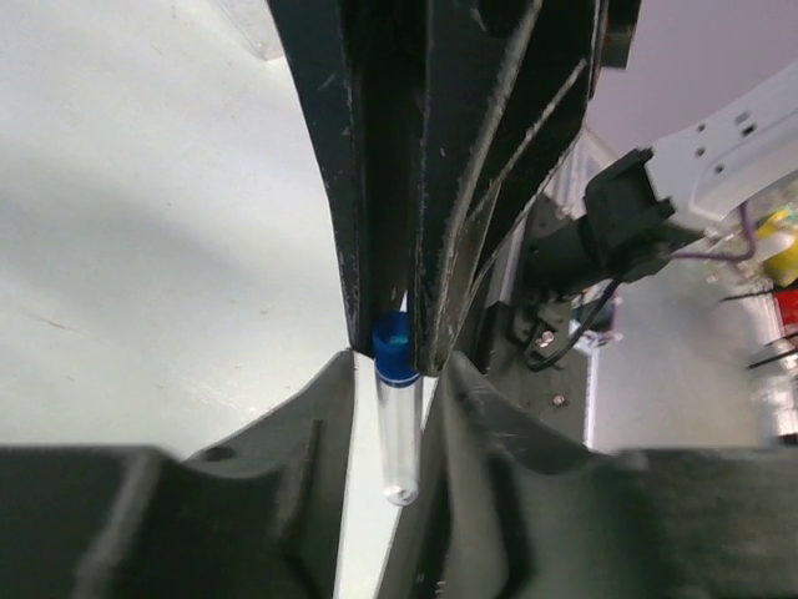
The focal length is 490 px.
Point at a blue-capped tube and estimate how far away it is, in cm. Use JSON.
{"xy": [400, 386], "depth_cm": 12.8}
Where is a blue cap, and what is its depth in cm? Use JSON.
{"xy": [392, 331], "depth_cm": 12.0}
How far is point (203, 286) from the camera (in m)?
0.294
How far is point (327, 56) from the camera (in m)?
0.091
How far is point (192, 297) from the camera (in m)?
0.287
